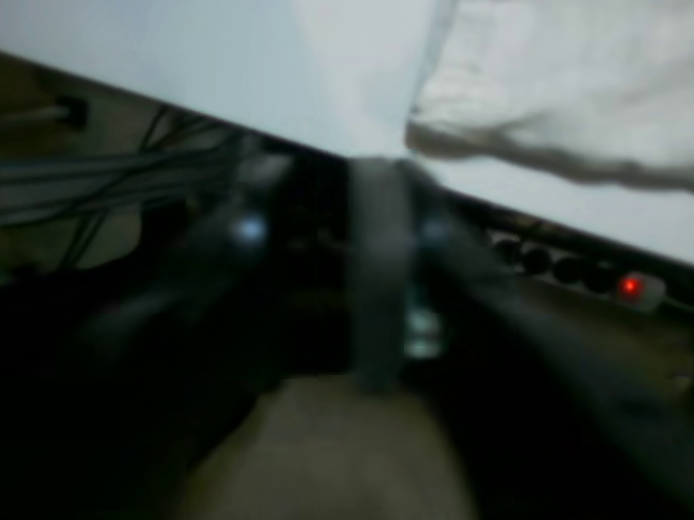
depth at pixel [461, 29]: 14.1 cm
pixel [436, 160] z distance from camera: 15.3 cm
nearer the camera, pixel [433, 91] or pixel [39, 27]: pixel [433, 91]
